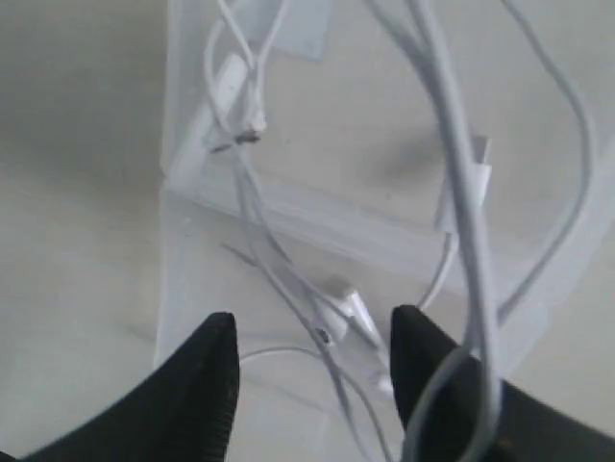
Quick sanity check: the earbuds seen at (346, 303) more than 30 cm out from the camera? No.
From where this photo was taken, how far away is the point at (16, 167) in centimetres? Roughly 17.3 cm.
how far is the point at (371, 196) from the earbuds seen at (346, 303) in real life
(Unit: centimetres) Roughly 4.3 cm.
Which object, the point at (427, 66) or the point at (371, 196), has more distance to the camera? The point at (371, 196).
